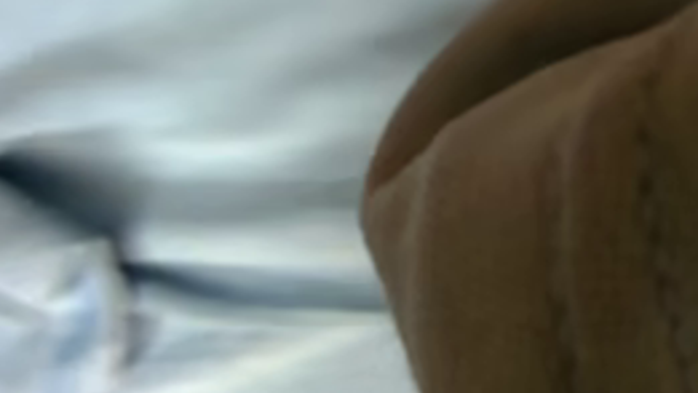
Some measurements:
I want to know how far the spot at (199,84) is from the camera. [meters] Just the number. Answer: 0.184
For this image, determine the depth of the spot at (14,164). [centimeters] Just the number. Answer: 20.3
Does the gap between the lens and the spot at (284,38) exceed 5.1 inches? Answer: yep
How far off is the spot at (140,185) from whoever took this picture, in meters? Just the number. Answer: 0.196
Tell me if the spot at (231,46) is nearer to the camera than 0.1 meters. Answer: nope
